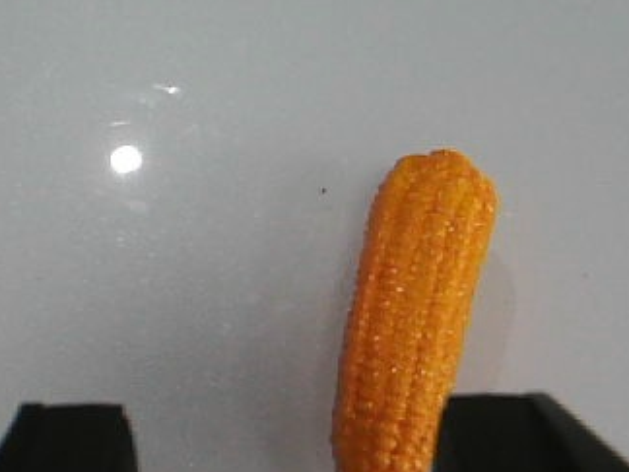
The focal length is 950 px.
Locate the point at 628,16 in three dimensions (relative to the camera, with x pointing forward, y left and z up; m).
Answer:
(0.440, -0.141, 0.099)

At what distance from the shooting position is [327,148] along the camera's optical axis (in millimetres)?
410

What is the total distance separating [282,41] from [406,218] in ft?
0.421

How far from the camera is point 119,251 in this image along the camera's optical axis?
38.9cm

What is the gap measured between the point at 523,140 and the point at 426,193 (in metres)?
0.080

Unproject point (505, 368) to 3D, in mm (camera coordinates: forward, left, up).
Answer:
(368, -72, -50)

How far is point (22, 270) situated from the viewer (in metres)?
0.384

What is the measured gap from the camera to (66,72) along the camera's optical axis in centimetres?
42.8

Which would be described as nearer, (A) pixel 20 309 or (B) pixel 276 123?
(A) pixel 20 309

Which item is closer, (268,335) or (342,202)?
(268,335)

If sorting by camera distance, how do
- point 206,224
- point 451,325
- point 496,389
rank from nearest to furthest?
point 451,325 → point 496,389 → point 206,224

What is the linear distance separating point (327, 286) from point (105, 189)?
0.339 feet

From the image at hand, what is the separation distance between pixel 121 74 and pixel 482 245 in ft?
0.599

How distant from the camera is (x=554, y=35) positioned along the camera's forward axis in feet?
1.429

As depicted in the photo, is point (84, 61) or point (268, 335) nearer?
point (268, 335)

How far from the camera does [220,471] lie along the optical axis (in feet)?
1.149

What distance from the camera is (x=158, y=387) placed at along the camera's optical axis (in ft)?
1.194

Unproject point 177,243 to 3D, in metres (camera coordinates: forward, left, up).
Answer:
(0.390, 0.056, -0.003)

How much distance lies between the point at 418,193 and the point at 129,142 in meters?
0.134

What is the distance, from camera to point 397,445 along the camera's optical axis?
32.2 centimetres

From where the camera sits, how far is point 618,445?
0.355 m

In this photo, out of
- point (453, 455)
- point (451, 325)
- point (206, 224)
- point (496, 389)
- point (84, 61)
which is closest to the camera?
point (453, 455)

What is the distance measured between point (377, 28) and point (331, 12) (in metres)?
0.023
